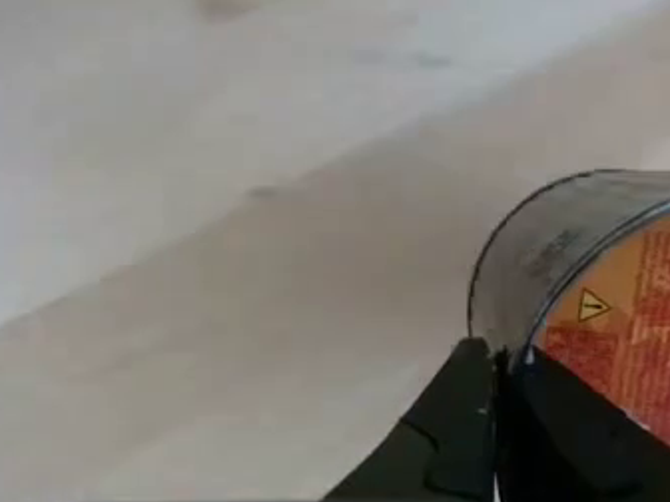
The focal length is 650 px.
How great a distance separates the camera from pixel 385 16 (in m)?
0.20

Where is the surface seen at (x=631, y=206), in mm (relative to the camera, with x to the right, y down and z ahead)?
(46, -7, 96)

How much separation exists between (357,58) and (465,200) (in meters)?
0.06

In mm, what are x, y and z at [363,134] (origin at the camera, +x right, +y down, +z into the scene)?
(10, -36, 199)

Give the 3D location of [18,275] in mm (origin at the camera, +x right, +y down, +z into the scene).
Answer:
(-81, 6, 180)

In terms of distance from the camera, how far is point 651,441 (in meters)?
0.07

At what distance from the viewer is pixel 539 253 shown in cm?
10.5

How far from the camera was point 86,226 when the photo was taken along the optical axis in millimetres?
183

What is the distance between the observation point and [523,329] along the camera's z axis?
91 millimetres

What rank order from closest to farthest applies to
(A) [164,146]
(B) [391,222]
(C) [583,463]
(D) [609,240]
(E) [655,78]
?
(C) [583,463] < (D) [609,240] < (A) [164,146] < (B) [391,222] < (E) [655,78]

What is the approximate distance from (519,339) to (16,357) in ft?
0.47

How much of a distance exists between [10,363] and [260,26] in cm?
11.3

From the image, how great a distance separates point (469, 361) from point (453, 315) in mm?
127

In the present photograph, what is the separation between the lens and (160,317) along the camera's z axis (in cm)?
19.2

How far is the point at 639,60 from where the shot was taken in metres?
0.22

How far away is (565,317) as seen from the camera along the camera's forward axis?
0.10m

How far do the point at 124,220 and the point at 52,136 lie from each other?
2.7cm

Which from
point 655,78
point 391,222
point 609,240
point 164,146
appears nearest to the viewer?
point 609,240

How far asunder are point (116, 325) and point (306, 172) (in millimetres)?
69

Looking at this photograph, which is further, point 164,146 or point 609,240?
point 164,146

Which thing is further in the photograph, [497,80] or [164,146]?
[497,80]

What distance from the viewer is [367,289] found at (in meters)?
0.21

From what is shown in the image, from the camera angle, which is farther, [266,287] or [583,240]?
[266,287]
